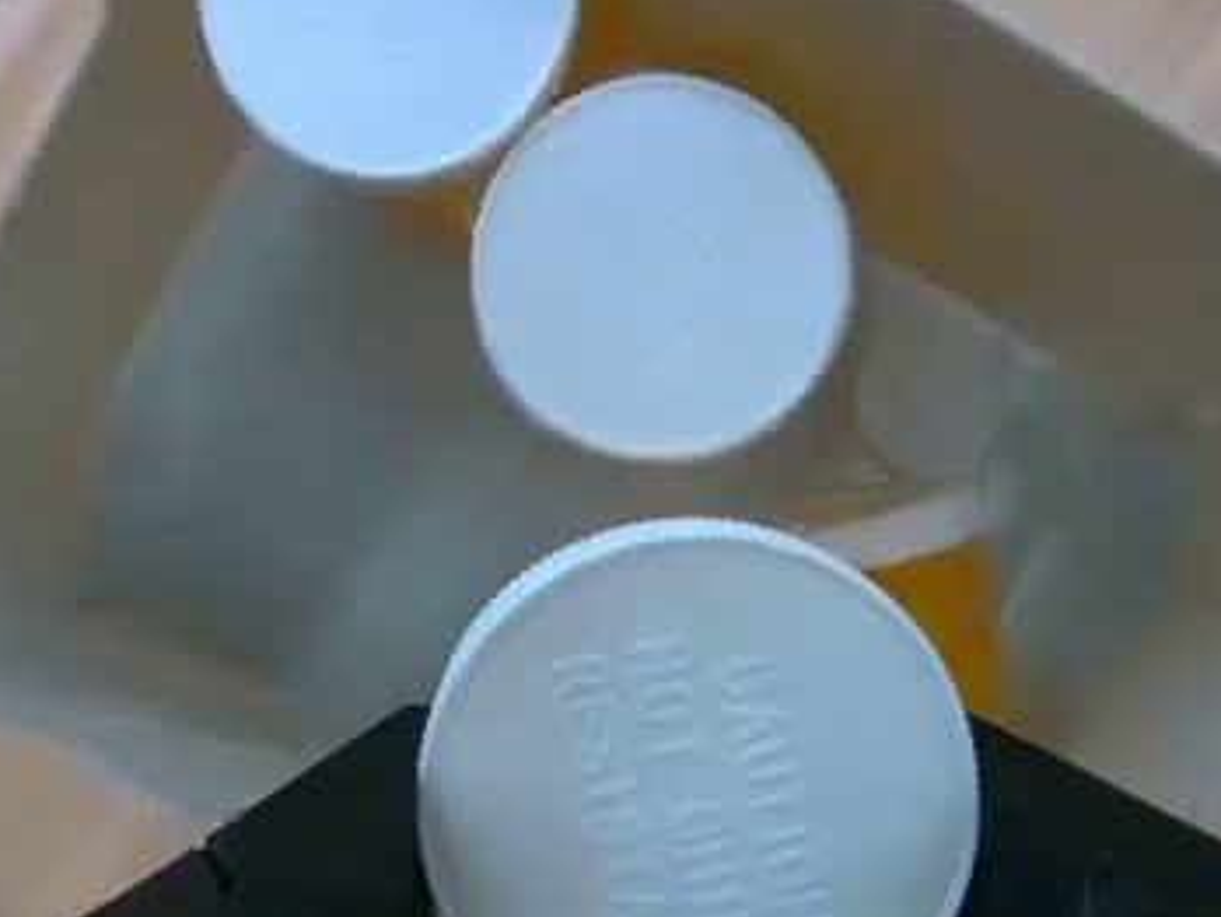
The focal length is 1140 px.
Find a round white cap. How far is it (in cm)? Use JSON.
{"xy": [390, 33], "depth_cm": 14.0}
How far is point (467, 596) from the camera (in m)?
0.213
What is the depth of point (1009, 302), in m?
0.206
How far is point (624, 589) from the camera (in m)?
0.086
